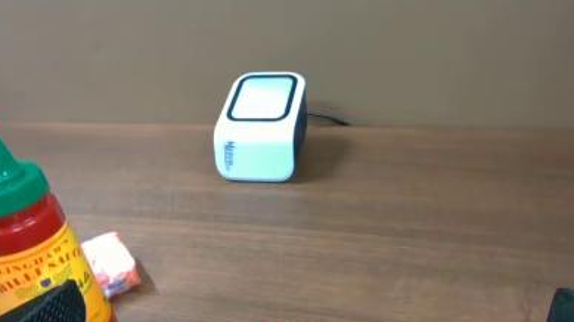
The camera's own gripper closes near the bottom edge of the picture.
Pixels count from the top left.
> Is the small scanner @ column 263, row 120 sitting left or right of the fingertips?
Hmm, left.
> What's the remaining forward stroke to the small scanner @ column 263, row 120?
About 40.9cm, forward only.
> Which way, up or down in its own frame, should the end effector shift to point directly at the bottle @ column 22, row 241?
Move the gripper down.
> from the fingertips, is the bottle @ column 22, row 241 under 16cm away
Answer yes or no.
No
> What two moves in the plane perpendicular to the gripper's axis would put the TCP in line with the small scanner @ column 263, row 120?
You'd move 6.0cm left and 13.2cm down.
